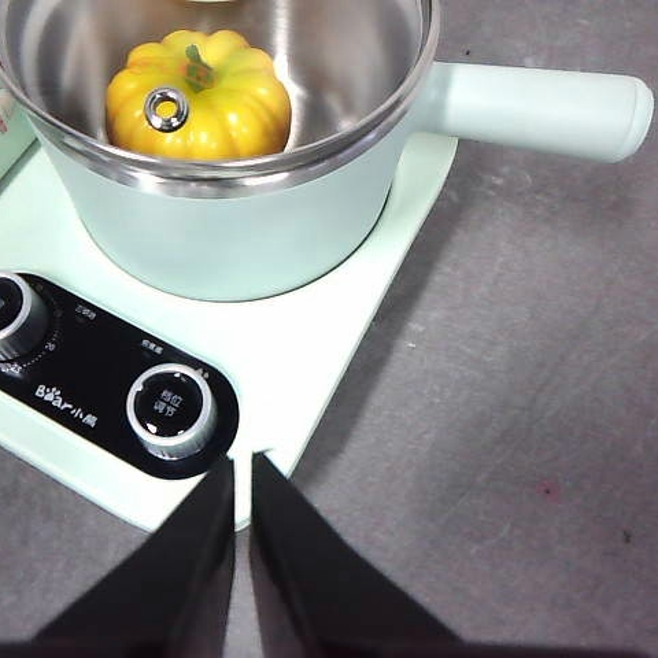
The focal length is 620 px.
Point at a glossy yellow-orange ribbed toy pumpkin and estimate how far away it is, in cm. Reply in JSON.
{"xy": [198, 98], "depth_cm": 24.9}
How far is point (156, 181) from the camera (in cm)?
19.6
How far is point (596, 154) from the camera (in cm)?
23.5
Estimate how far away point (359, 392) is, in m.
0.310
